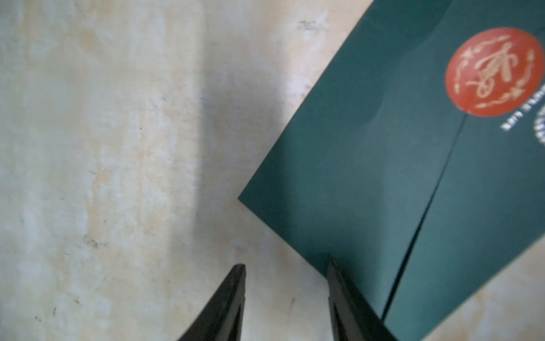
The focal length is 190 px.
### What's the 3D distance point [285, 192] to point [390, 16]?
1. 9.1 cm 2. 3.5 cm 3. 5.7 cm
1

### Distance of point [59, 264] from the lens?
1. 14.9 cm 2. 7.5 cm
1

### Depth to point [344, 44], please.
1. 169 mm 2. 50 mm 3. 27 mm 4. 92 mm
4

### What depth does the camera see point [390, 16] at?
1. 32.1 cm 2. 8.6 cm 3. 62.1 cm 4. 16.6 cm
2

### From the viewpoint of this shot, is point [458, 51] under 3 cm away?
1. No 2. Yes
1

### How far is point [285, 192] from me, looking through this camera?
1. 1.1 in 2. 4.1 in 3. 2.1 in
2

